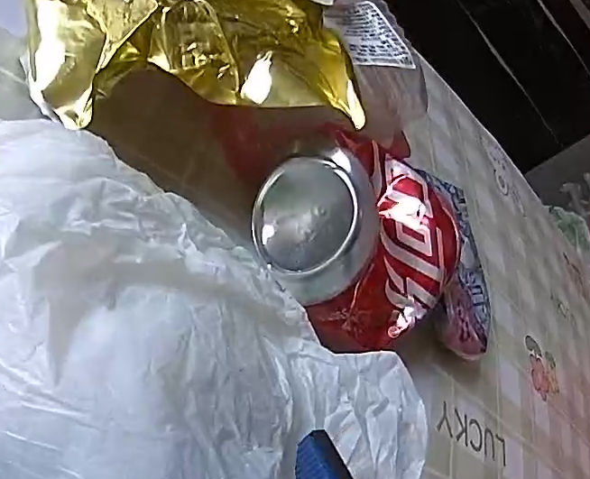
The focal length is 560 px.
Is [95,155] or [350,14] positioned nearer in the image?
[95,155]

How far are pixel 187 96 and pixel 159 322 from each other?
178mm

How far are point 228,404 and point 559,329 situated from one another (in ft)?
1.761

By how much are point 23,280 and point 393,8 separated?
2317 mm

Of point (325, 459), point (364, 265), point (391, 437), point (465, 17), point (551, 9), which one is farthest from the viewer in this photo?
point (465, 17)

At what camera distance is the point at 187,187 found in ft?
0.740

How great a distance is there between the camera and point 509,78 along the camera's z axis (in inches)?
81.11

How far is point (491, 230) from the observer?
48.6cm

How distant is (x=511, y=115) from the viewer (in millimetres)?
2119

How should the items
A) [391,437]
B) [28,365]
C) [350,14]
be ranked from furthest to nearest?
[350,14] > [391,437] > [28,365]

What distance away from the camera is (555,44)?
191.2cm

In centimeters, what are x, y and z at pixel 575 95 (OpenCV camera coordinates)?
(114.0, -57.5, 195.8)

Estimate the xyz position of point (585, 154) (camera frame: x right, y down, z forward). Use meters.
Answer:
(1.188, -0.354, 1.999)

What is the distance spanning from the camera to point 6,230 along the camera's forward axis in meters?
0.086

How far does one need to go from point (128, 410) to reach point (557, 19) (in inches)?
88.89

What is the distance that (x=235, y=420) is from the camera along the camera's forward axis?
103mm

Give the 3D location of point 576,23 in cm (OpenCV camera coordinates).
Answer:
(113.0, -82.6, 182.8)

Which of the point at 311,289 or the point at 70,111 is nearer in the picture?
the point at 70,111

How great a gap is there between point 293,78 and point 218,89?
2.9 centimetres

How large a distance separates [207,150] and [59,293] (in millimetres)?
167

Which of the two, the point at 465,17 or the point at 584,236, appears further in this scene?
the point at 465,17

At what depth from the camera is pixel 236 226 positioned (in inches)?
9.30

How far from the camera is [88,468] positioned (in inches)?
3.08
